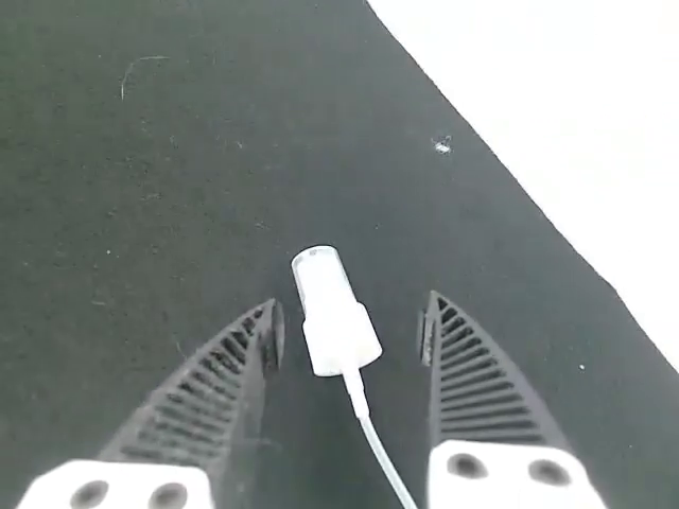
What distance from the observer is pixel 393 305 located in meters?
0.197

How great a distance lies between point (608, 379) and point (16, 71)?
0.282 meters

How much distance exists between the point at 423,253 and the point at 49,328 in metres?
0.145

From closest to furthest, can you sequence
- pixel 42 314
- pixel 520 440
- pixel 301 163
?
pixel 520 440, pixel 42 314, pixel 301 163

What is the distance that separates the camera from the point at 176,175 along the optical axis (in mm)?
192

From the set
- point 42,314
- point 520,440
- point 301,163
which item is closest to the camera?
point 520,440

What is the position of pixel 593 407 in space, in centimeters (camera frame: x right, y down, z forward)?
(11.1, 6.8, 20.6)

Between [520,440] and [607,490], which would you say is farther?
[607,490]

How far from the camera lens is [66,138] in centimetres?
18.4

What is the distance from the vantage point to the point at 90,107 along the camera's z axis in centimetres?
19.3

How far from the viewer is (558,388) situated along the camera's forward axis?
0.205 m

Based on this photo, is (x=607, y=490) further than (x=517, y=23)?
No

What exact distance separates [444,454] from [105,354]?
116 millimetres

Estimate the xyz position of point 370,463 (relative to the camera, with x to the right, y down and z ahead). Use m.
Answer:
(0.013, 0.073, 0.164)

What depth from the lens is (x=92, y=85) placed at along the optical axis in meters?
0.199

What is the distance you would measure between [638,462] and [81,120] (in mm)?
267

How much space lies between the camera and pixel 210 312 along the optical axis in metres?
0.170

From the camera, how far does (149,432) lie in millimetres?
87

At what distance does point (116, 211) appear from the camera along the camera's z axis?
17.7 centimetres

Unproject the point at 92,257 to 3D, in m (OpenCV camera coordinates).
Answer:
(-0.082, 0.003, 0.166)

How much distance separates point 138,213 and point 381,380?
11.0cm

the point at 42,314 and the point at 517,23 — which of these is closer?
the point at 42,314

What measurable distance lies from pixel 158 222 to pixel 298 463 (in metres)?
0.099
